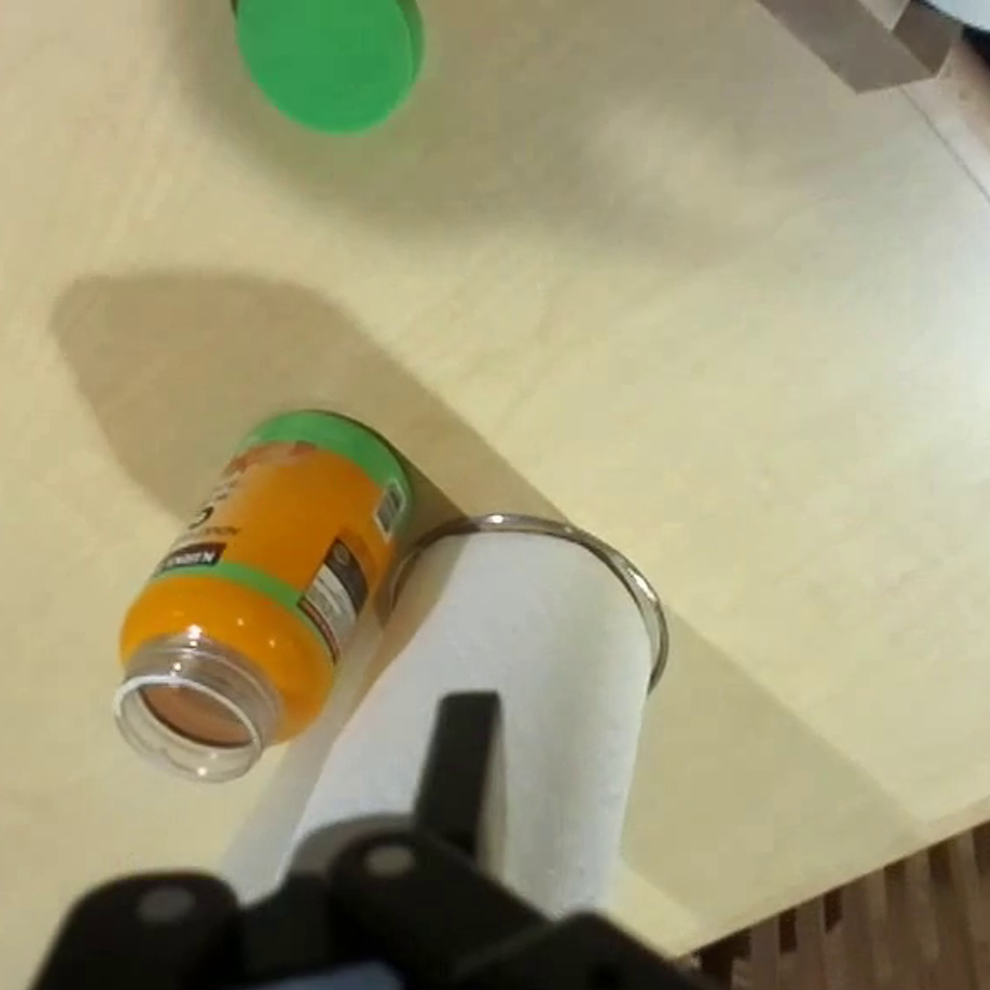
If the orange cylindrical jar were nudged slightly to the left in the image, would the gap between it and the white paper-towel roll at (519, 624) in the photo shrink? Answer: No.
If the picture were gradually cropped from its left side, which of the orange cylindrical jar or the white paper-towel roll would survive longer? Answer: The white paper-towel roll.
